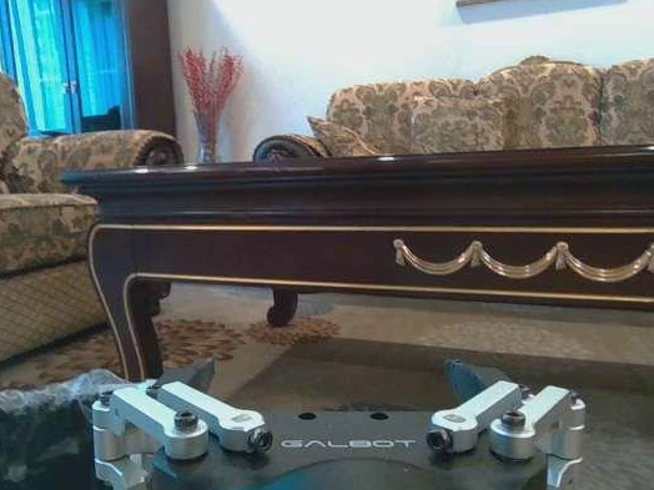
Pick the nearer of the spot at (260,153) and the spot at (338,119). spot at (260,153)
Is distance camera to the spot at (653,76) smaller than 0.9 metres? nope
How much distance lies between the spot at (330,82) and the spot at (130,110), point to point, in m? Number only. 1.20
